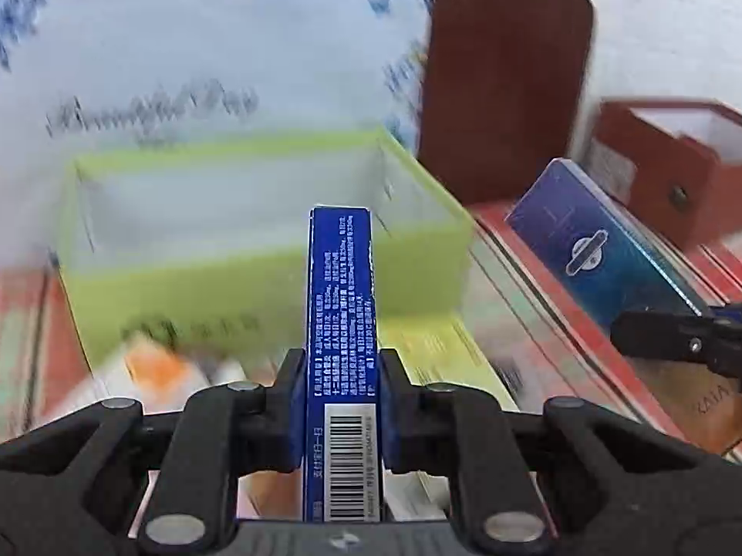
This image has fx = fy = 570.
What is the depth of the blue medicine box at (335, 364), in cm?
13.6
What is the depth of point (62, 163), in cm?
42.5
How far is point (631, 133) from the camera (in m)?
0.59
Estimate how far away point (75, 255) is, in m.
0.35
